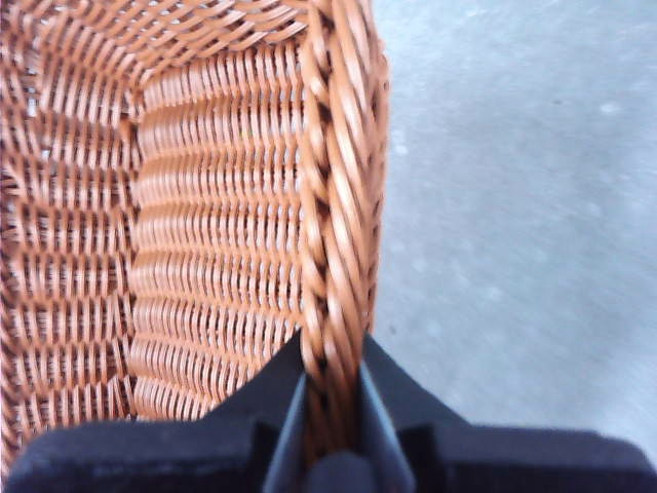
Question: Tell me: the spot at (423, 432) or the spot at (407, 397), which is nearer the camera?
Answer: spot at (423, 432)

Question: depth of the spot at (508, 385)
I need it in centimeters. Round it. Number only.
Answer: 35

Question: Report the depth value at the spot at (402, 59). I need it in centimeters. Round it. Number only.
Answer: 44

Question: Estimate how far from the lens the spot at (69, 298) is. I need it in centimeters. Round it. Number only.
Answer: 22

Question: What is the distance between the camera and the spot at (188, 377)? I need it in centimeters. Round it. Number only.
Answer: 21

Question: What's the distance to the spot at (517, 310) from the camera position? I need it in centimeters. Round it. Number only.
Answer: 36

